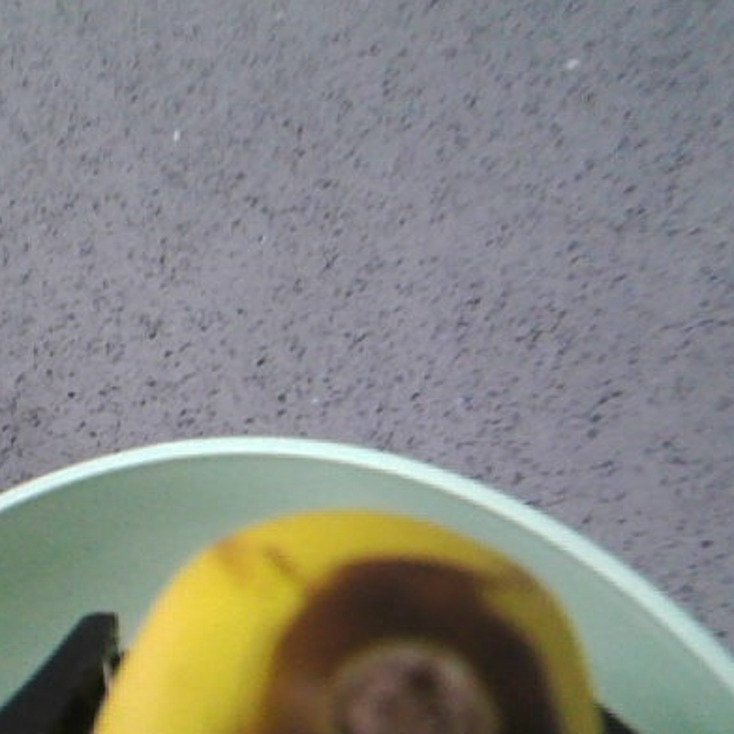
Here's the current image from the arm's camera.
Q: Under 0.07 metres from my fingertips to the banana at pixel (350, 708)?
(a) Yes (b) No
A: a
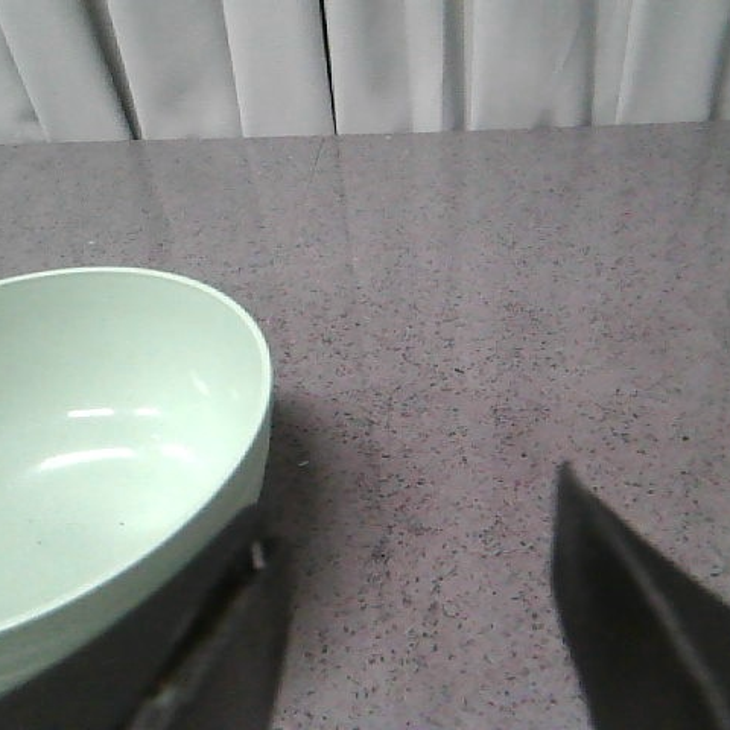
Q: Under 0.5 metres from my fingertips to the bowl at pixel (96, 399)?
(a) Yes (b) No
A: a
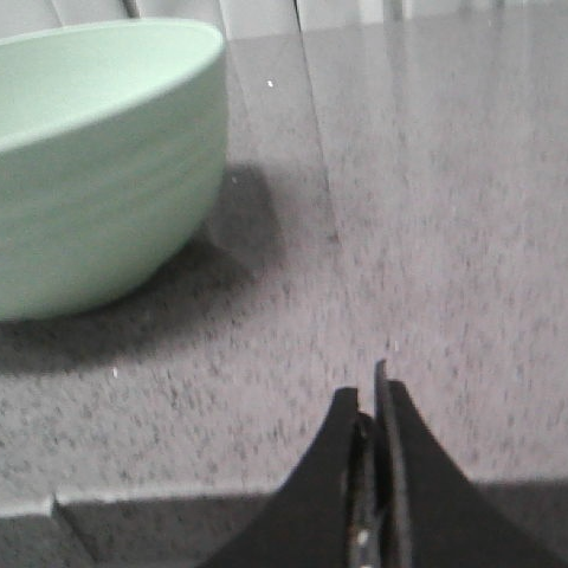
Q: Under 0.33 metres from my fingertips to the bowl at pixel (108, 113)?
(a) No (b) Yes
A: b
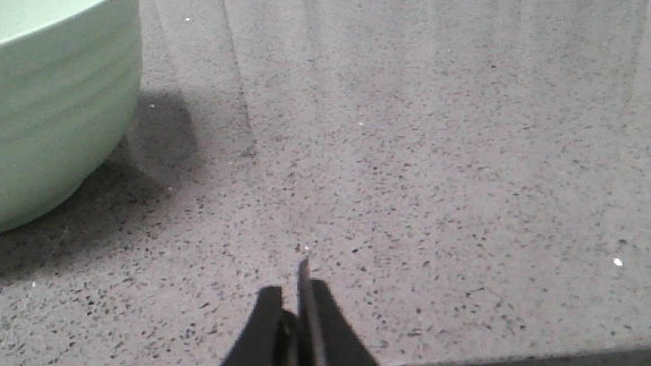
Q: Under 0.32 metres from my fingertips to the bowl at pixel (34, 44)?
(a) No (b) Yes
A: b
